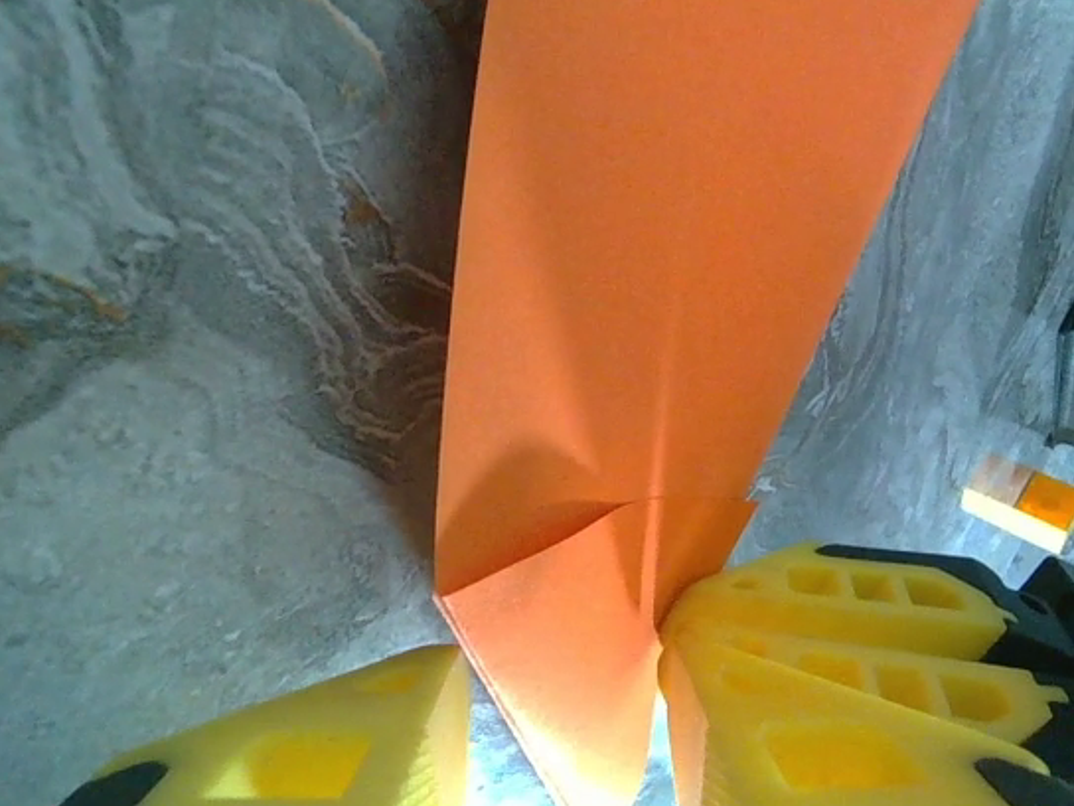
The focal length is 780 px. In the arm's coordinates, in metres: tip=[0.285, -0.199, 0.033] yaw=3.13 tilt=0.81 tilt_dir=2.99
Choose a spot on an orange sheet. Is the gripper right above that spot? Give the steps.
Orange sheet: pixel (705, 91)
Spot straight below the gripper: (460, 602)
Offset right in the picture ≈ 0.043 m
Offset up in the picture ≈ 0.061 m
Picture right, in the arm's axes = (cos(yaw), sin(yaw)) = (cos(3.13), sin(3.13)) = (-1.000, 0.012)
Picture up, in the arm's axes = (-sin(yaw), cos(yaw)) = (-0.012, -1.000)
Move = offset right * picture right + offset up * picture up = 0.043 * (-1.000, 0.012) + 0.061 * (-0.012, -1.000) = (-0.044, -0.060) m
Target = tip + move = (0.285, -0.199) + (-0.044, -0.060) = (0.241, -0.259) m
Length of the move = sqrt((-0.044)^2 + (-0.060)^2) = 0.074 m
Lined up (within 0.02 m)? 0.074 >= 0.02, so no
